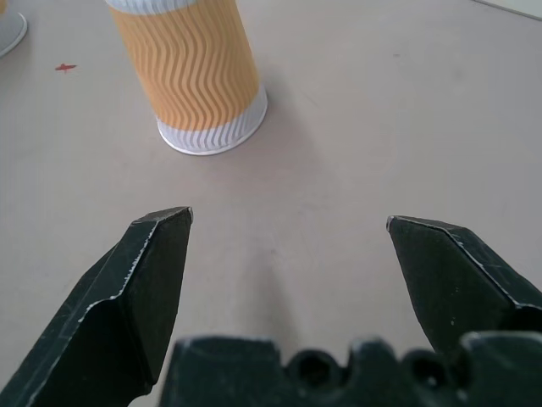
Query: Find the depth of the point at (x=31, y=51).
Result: The camera is 27.1 centimeters from the point at (x=31, y=51).
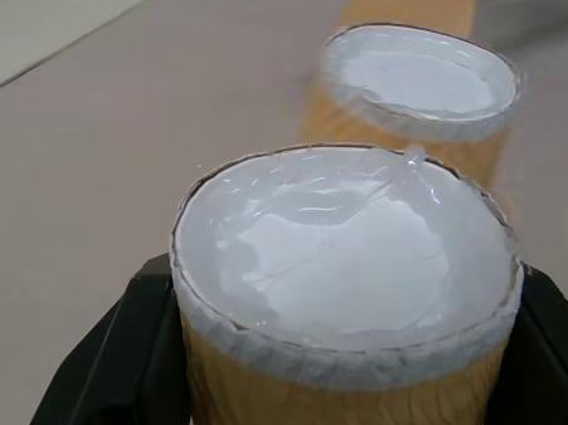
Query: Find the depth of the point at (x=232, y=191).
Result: The camera is 8.2 centimeters from the point at (x=232, y=191).
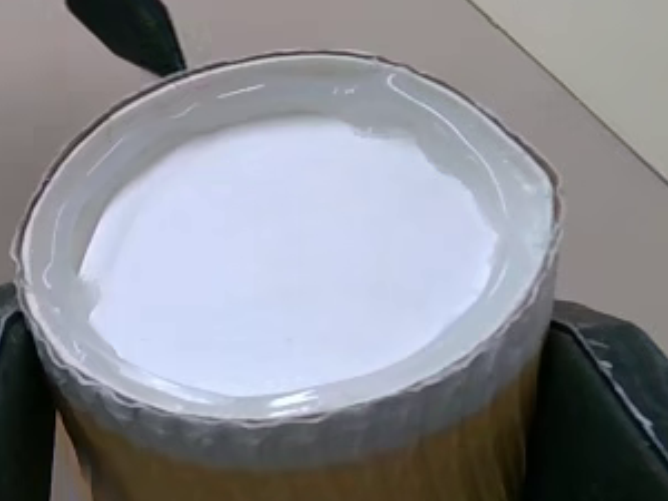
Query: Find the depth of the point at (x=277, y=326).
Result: The camera is 7.7 centimeters from the point at (x=277, y=326).
